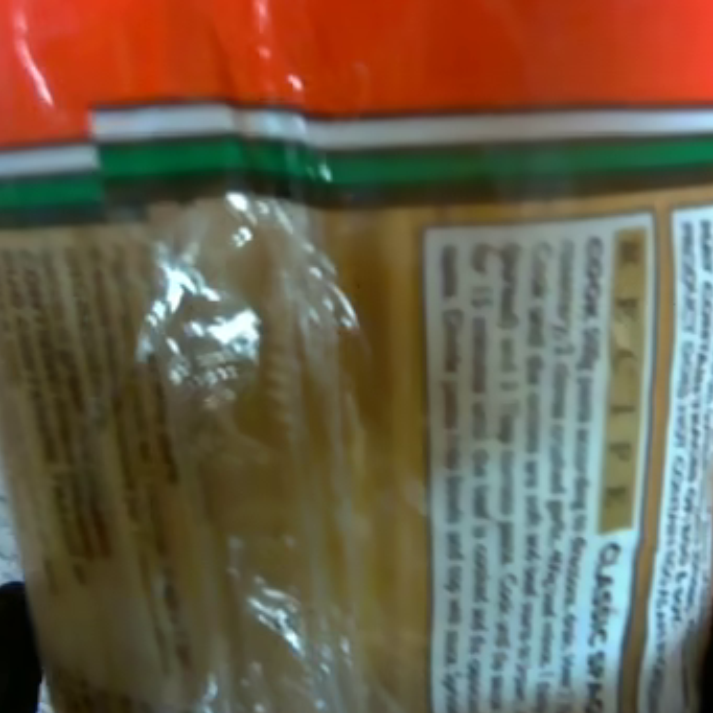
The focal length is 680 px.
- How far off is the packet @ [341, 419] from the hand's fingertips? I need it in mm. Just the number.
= 46
